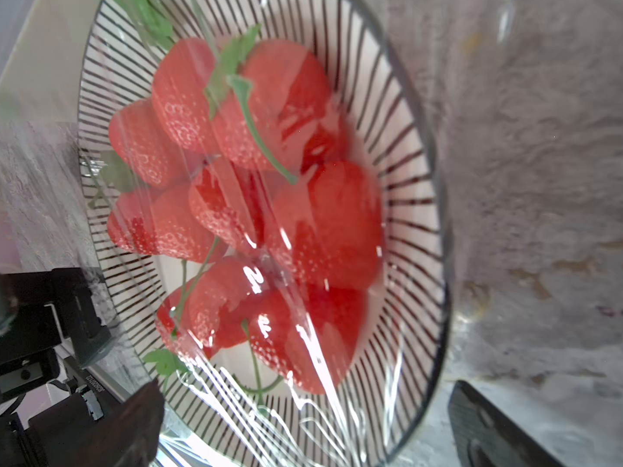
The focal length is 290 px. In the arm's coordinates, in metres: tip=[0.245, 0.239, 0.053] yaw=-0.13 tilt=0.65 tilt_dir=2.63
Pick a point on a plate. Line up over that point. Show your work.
Plate: at (273, 438)
Where the gripper would land: (361, 333)
Error right in the image ~ -0.026 m
Error up in the image ~ -0.044 m
Image right, in the arm's axes = (cos(yaw), sin(yaw)) = (cos(-0.13), sin(-0.13)) = (0.992, -0.130)
Image up, in the arm's axes = (-sin(yaw), cos(yaw)) = (0.130, 0.992)
Move = error right * image right + error up * image up = -0.026 * (0.992, -0.130) + (-0.044) * (0.130, 0.992) = (-0.032, -0.040) m
Target = tip + move = (0.245, 0.239) + (-0.032, -0.040) = (0.213, 0.199) m
Distance to move = sqrt((-0.032)**2 + (-0.040)**2) = 0.051 m
Lined up before the move (within 0.02 m)? 0.051 >= 0.02, so no
